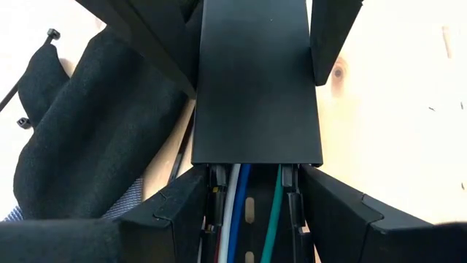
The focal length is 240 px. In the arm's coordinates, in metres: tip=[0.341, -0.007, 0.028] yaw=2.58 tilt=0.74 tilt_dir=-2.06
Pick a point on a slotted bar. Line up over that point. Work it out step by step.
Slotted bar: at (260, 201)
Spot straight below the gripper: (257, 175)
Offset right in the image ≈ 0.001 m
Offset up in the image ≈ -0.010 m
Image right, in the arm's axes = (cos(yaw), sin(yaw)) = (cos(2.58), sin(2.58)) = (-0.846, 0.533)
Image up, in the arm's axes = (-sin(yaw), cos(yaw)) = (-0.533, -0.846)
Move = offset right × image right + offset up × image up = 0.001 × (-0.846, 0.533) + (-0.010) × (-0.533, -0.846) = (0.004, 0.009) m
Target = tip + move = (0.341, -0.007) + (0.004, 0.009) = (0.345, 0.002) m
Distance to move = √(0.004² + 0.009²) = 0.010 m
Already lined up (within 0.02 m)? 0.010 < 0.02, so yes
